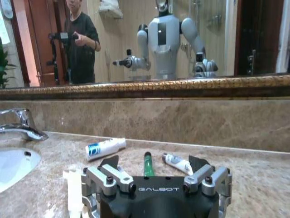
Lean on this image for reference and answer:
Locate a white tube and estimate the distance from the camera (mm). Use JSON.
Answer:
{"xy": [177, 163], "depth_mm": 414}

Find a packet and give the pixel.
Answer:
(74, 186)

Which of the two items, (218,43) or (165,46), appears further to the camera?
(218,43)

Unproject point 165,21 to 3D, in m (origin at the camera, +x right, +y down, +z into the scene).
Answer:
(0.157, -0.567, 1.235)

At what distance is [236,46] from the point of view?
1.338m

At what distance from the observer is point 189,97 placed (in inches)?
19.61

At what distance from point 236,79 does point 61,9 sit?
248.8cm

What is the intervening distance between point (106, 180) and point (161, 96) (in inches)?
16.70

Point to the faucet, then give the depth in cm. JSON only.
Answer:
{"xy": [20, 127], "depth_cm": 65.0}

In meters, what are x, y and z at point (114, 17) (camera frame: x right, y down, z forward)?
(-0.556, -1.244, 2.578)

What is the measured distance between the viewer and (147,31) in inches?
52.62

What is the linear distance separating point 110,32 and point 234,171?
2.601 metres

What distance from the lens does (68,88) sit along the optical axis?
25.49 inches

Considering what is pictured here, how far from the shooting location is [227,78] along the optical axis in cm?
44.4

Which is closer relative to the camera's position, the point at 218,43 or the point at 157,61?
the point at 157,61

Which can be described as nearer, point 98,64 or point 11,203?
point 11,203

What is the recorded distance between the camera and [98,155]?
503 mm

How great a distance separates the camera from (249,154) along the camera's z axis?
44.2 centimetres

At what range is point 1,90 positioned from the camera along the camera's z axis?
0.818m

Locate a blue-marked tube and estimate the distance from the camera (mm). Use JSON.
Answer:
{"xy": [105, 148], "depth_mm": 512}

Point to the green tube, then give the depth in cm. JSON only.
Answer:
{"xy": [148, 163], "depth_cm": 41.9}

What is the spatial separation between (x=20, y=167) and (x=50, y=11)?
2.178 m
